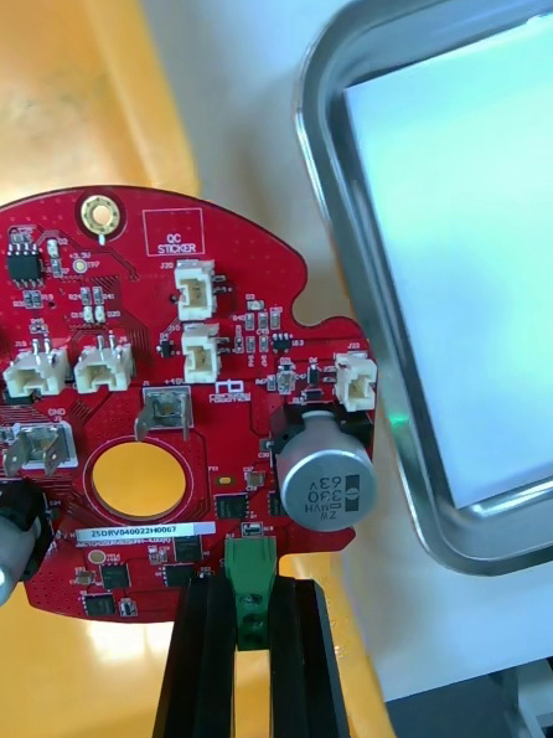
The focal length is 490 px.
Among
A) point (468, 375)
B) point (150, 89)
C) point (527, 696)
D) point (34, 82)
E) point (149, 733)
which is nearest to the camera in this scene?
point (150, 89)

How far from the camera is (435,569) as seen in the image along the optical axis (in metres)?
0.278

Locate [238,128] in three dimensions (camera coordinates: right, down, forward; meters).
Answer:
(-0.017, -0.106, 0.213)

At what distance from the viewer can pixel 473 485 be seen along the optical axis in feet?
0.850

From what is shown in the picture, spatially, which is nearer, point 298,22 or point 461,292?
point 298,22

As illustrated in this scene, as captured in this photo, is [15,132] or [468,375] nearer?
[15,132]

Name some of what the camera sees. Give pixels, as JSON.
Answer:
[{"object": "board", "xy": [159, 355]}]

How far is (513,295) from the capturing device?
0.234 m

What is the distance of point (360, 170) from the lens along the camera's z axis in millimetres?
215

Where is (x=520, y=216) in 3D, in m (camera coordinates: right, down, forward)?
(0.111, -0.070, 0.225)

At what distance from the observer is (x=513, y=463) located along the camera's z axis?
0.257 meters

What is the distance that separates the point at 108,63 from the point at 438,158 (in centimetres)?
14.2

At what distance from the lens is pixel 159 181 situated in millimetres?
154

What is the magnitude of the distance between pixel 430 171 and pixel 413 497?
148 mm

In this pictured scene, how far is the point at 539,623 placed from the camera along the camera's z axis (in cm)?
29.2

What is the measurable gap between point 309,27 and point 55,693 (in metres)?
0.379

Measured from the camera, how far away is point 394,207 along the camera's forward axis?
22.1 cm

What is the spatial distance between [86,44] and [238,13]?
0.066m
